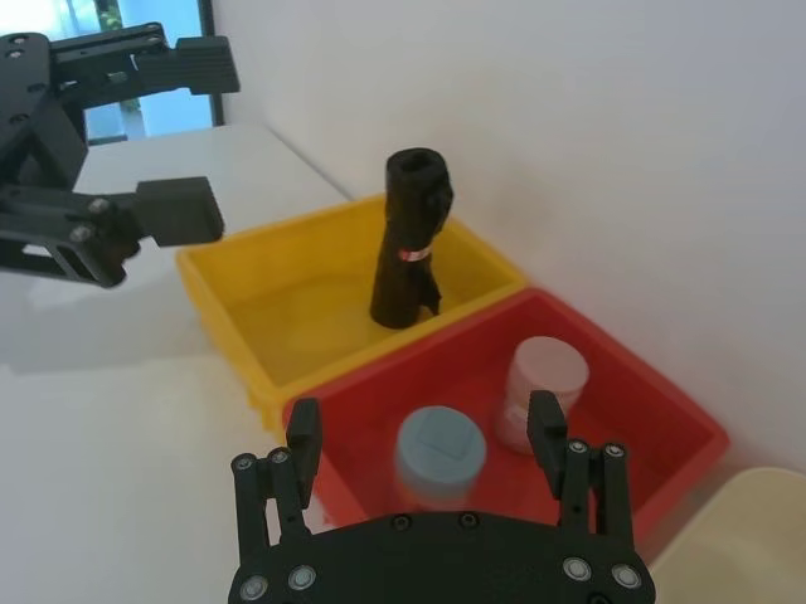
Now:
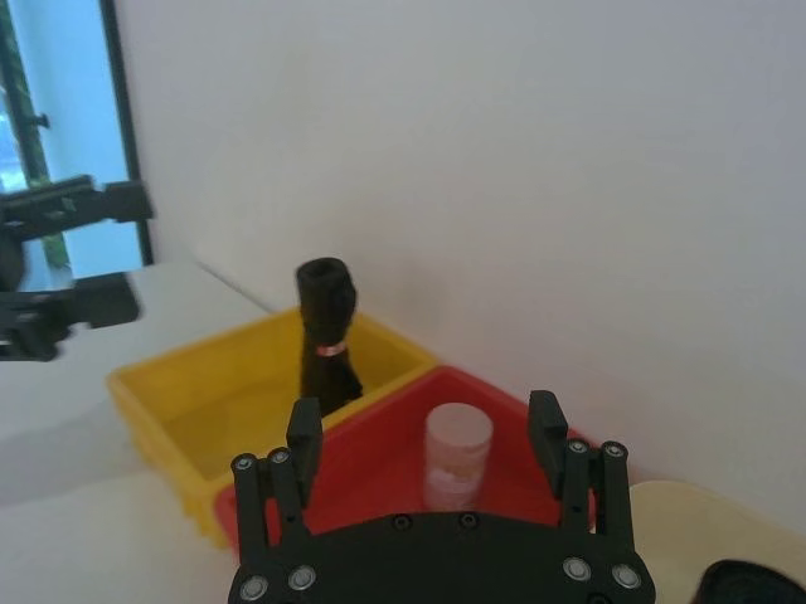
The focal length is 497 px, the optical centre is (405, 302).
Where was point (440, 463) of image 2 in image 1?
[521, 400]
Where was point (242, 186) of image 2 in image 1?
[327, 46]
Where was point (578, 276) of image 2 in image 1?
[738, 214]
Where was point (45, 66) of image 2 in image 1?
out of view
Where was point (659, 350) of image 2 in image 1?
out of view
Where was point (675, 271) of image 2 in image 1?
out of view
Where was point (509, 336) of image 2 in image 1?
[623, 269]
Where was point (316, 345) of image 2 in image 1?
[399, 248]
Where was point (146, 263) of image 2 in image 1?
[217, 123]
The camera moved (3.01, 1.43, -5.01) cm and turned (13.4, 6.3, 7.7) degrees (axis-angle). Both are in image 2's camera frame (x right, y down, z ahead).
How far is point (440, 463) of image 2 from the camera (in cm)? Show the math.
Match in image 1: (521, 400)
Lens distortion: small
With the camera's turn undone = (521, 400) rotated by (-13.4, -6.3, -7.7) degrees = (492, 511)
Shift in x = 492 − 440 = 52 px
Pixels from centre = 492 − 405 = 87 px
Depth = (focal length × move right − pixels from centre × move ahead) ÷ shift = (497 × 3.01 − 87 × (-5.01)) ÷ 52 = (1495.97 − (-435.87)) ÷ 52 = 1931.84 ÷ 52 = 37.2 cm
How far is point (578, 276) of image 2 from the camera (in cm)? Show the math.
Match in image 1: (738, 214)
Lens distortion: small
With the camera's turn undone = (738, 214) rotated by (-13.4, -6.3, -7.7) degrees = (652, 296)
Shift in x = 652 − 578 = 74 px
Pixels from centre = 652 − 405 = 247 px
Depth = (focal length × move right − pixels from centre × move ahead) ÷ shift = (497 × 3.01 − 247 × (-5.01)) ÷ 74 = (1495.97 − (-1237.47)) ÷ 74 = 2733.44 ÷ 74 = 36.9 cm
